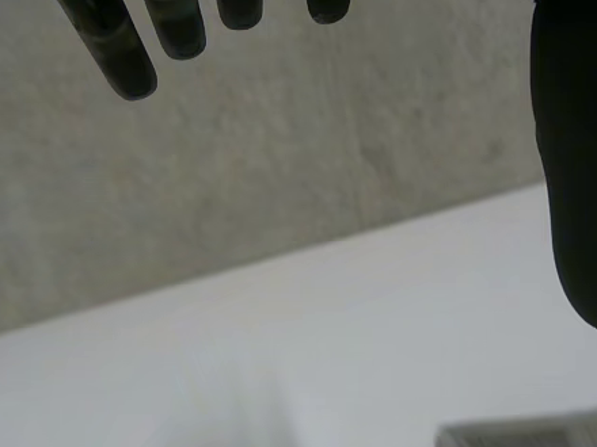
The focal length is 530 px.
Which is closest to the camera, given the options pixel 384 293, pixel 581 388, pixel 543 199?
pixel 581 388

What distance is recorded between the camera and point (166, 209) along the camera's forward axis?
69.6 cm

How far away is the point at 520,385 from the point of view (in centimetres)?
39.9

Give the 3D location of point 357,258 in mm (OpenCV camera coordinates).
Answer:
(76, 44, 678)

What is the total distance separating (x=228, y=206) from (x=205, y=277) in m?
0.101

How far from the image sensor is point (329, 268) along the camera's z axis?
66.6 cm

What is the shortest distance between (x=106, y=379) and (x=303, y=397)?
0.707 ft

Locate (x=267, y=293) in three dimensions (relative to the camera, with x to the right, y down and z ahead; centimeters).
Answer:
(-3.5, 8.3, 63.7)

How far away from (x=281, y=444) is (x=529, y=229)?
0.438m

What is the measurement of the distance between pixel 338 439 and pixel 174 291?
0.376m

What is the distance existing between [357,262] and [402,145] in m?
0.183

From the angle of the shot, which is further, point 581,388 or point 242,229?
point 242,229

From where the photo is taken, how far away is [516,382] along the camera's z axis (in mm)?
403

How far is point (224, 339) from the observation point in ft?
1.839

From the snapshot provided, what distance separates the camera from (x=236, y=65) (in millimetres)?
659

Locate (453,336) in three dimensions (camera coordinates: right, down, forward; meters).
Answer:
(0.142, 0.104, 0.475)

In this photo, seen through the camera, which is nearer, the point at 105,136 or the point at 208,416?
the point at 208,416

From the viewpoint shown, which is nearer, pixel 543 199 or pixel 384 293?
pixel 384 293

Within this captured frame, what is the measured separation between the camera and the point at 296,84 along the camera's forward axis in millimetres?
679

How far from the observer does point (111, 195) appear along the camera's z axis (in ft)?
2.225

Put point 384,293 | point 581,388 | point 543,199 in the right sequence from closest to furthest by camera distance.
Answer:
1. point 581,388
2. point 384,293
3. point 543,199

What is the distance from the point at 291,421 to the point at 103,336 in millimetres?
304

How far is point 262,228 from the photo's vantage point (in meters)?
0.727
